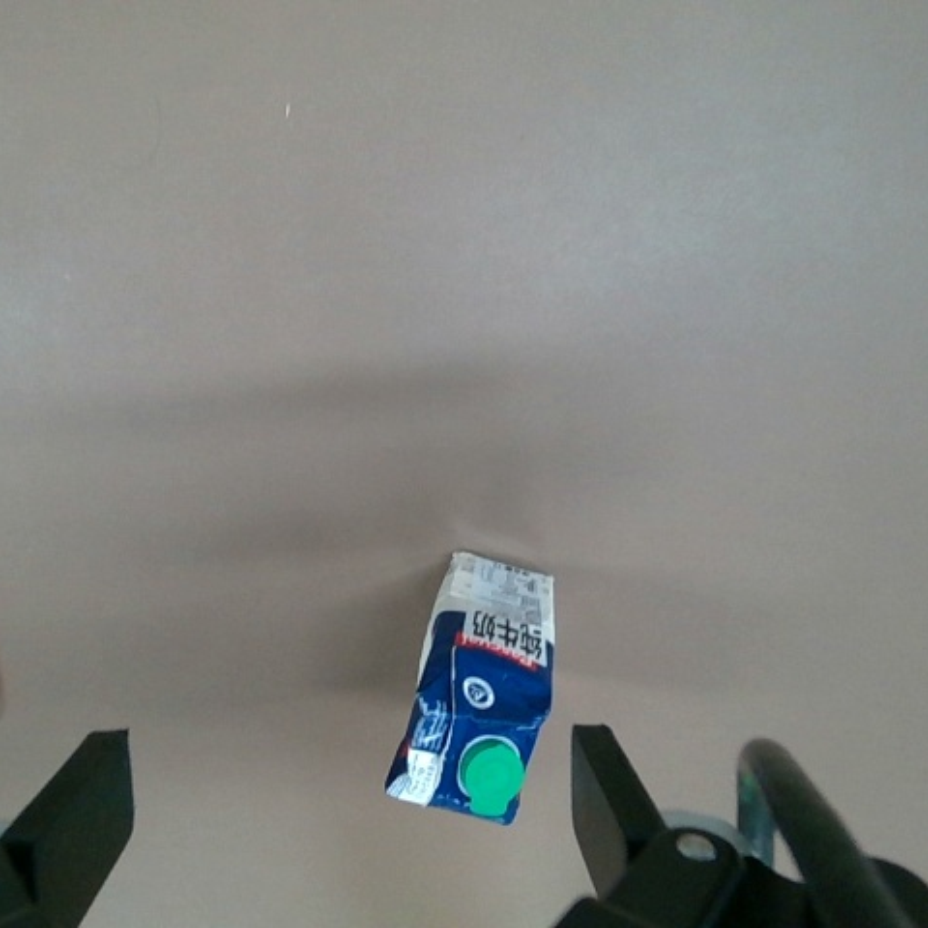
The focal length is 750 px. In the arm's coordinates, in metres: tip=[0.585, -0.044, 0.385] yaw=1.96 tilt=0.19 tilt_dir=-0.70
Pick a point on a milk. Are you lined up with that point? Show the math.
Milk: at (476, 706)
Going straight down, the gripper lands at: (471, 441)
Offset right in the picture ~ 0.017 m
Offset up in the picture ~ -0.102 m
Picture right, in the arm's axes = (cos(yaw), sin(yaw)) = (cos(1.96), sin(1.96)) = (-0.379, 0.925)
Picture up, in the arm's axes = (-sin(yaw), cos(yaw)) = (-0.925, -0.379)
Move = offset right * picture right + offset up * picture up = 0.017 * (-0.379, 0.925) + (-0.102) * (-0.925, -0.379) = (0.088, 0.054) m
Goal = tip + move = (0.585, -0.044) + (0.088, 0.054) = (0.673, 0.010) m
Distance to move = sqrt(0.088**2 + 0.054**2) = 0.103 m
Lined up (within 0.02 m)? 0.103 >= 0.02, so no
